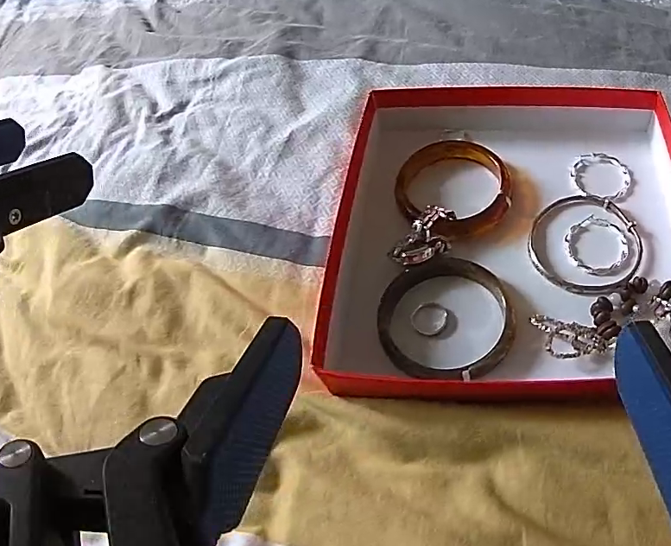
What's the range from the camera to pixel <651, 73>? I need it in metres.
about 0.352 m
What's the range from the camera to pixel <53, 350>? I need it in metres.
about 0.327 m
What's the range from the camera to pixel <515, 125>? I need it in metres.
about 0.347 m
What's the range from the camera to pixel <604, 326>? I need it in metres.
about 0.250 m
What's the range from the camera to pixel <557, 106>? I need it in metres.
about 0.327 m
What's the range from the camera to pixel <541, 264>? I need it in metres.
about 0.289 m
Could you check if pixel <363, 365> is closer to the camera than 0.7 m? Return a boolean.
true
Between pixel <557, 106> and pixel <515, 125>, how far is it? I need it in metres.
about 0.034 m
